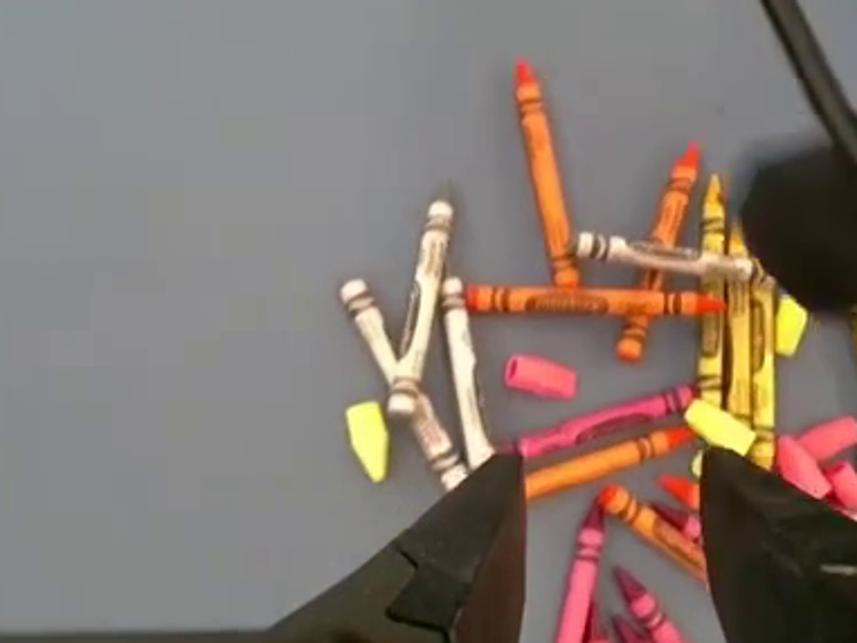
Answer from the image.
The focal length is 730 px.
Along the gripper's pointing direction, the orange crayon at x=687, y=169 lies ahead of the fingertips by 195mm.
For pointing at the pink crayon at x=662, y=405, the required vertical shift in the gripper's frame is down.
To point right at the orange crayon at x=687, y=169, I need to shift 45mm right and 30mm up.
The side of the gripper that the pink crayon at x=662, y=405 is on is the right.
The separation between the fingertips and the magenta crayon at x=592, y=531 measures 147mm.
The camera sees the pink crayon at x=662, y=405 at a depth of 263mm.
